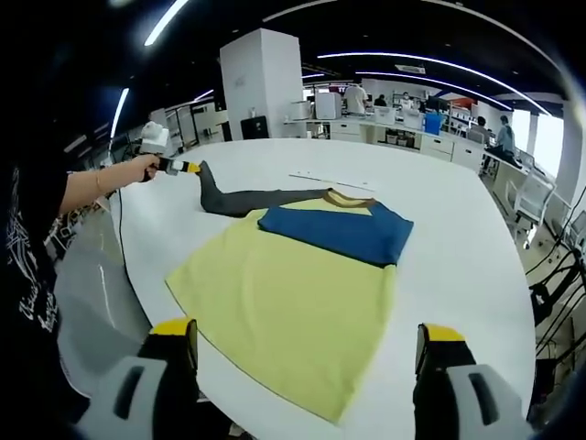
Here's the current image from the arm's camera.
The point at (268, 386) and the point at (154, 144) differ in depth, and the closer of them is the point at (268, 386).
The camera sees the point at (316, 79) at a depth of 522 cm.
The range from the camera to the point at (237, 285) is 29 cm.
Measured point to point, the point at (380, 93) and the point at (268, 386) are 732 cm apart.
